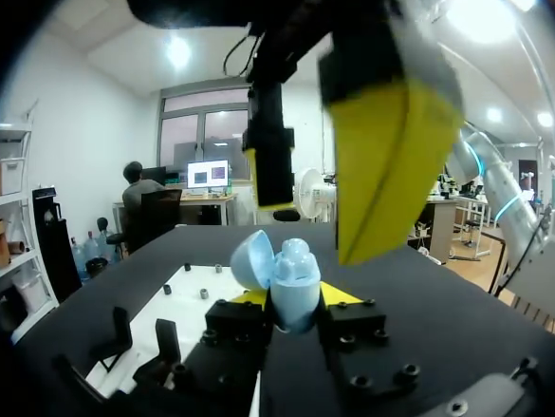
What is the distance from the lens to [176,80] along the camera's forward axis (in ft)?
7.413

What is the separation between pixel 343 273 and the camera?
31.2 centimetres

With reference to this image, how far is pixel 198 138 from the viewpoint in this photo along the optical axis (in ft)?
9.154

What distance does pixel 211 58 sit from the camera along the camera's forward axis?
1868 mm

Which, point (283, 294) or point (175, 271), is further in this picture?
point (175, 271)

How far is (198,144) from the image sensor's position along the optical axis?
2.804 meters

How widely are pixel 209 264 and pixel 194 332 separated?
0.198 meters

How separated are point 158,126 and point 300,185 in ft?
9.460

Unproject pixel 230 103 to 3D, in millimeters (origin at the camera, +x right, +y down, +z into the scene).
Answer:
(-758, -1610, 2711)

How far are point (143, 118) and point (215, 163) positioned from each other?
68.40 inches

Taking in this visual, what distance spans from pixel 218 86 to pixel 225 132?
75.2 centimetres

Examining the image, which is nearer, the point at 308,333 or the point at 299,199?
the point at 308,333

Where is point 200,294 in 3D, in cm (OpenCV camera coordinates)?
(-10.8, 11.8, 24.3)

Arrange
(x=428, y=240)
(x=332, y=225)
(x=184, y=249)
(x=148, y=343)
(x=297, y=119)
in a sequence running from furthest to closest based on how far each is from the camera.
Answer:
1. (x=297, y=119)
2. (x=428, y=240)
3. (x=332, y=225)
4. (x=184, y=249)
5. (x=148, y=343)

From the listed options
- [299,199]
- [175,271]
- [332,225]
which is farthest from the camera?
[299,199]

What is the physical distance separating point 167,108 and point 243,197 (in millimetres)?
2074

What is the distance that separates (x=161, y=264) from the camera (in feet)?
1.135

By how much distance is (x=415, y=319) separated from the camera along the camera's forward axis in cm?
16.4

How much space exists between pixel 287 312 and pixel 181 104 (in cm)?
352.5

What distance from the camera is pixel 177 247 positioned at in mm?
452

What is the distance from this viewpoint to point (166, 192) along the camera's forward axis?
1581 mm

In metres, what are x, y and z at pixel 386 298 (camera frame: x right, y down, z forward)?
(0.145, 0.123, 0.221)

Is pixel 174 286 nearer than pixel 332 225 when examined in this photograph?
Yes
